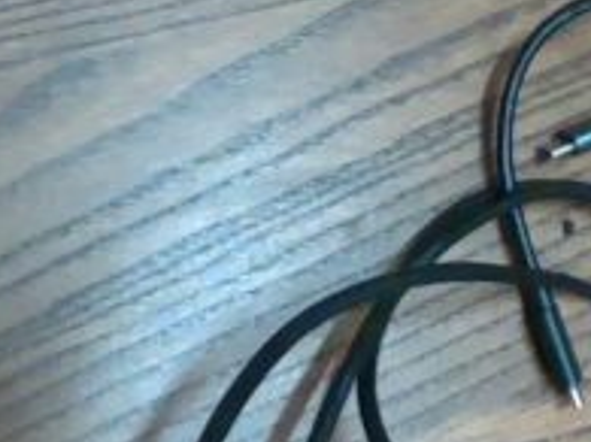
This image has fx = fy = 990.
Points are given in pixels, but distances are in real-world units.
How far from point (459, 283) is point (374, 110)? Approx. 53 millimeters
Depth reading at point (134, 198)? Approx. 256 millimeters
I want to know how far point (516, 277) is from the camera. Approx. 271 millimeters
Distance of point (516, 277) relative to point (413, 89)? Approx. 60 millimeters
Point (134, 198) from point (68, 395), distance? Approx. 52 millimeters
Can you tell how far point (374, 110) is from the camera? Approx. 274 millimeters
